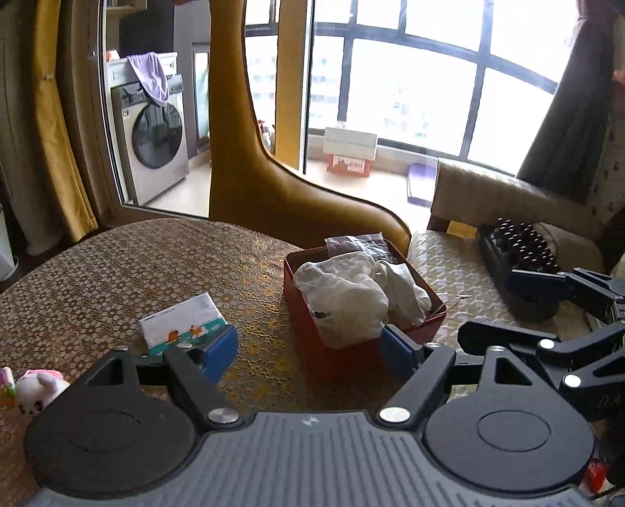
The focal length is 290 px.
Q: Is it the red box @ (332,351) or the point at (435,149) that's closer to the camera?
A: The red box @ (332,351) is nearer.
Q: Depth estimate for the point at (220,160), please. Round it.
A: I'd estimate 0.81m.
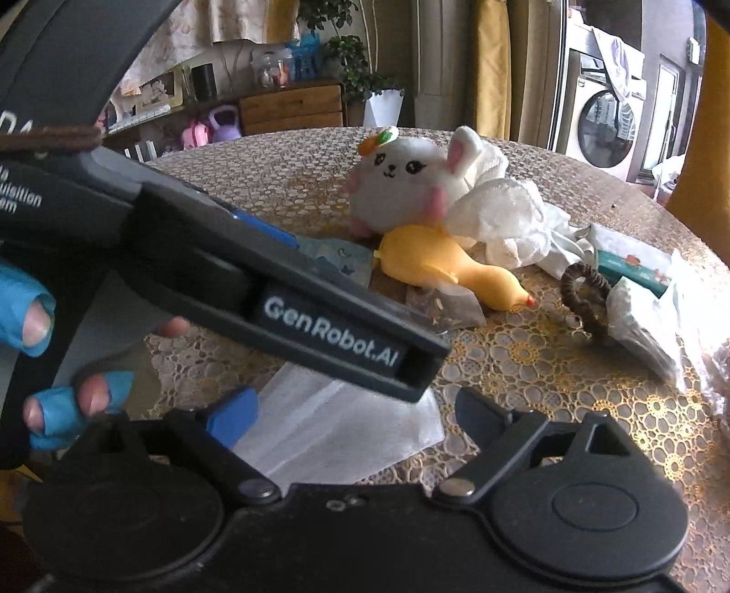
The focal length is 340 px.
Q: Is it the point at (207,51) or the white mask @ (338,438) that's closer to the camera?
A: The white mask @ (338,438) is nearer.
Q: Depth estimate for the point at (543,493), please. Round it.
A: I'd estimate 0.05m.
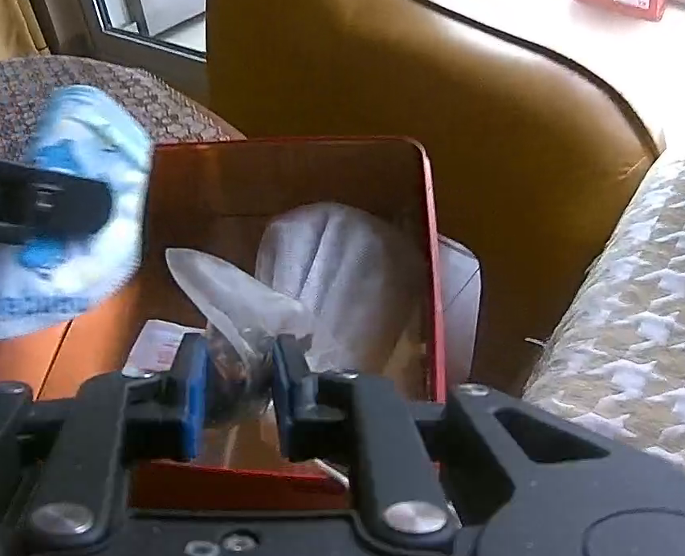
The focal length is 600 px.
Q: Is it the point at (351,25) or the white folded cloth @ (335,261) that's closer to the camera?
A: The white folded cloth @ (335,261) is nearer.
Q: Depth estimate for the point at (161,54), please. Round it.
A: I'd estimate 1.36m.
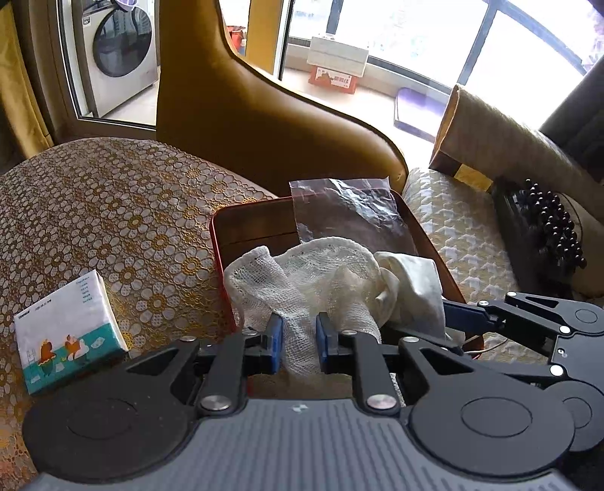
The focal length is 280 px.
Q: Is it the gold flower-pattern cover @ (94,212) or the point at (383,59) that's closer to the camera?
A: The gold flower-pattern cover @ (94,212) is nearer.
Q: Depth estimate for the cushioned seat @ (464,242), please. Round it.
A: I'd estimate 0.40m.
